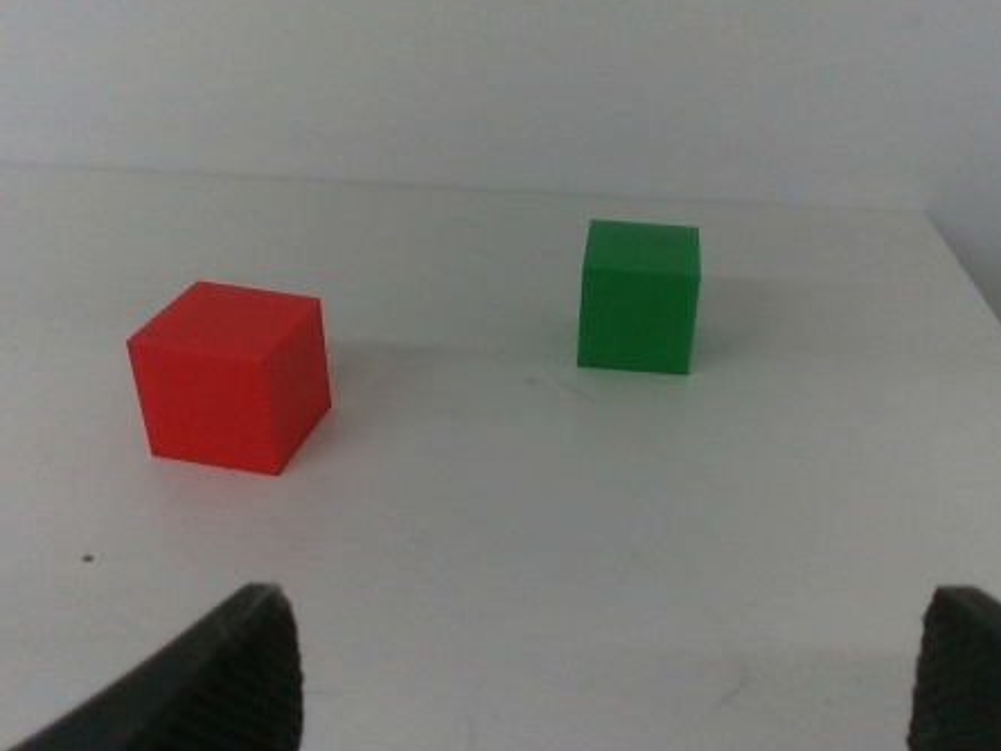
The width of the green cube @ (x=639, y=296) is 5.0 cm.
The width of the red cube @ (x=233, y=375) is 7.6 cm.
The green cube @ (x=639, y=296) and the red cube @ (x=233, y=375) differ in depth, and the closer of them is the red cube.
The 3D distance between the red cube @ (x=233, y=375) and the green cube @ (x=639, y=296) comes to 17.1 cm.
